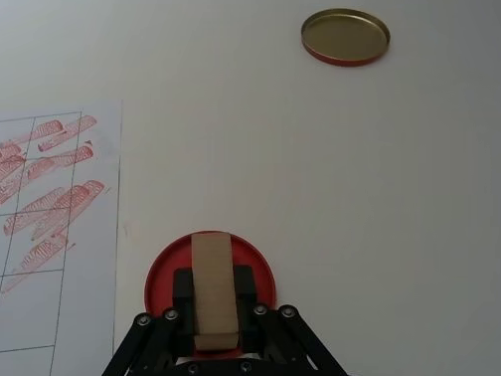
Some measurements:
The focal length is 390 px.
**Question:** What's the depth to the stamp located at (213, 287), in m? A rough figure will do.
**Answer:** Looks like 0.16 m.

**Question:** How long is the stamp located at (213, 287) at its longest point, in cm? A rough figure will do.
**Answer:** 5 cm or so.

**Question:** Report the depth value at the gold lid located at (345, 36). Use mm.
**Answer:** I'd say 296 mm.

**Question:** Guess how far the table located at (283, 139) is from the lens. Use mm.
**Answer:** I'd estimate 252 mm.

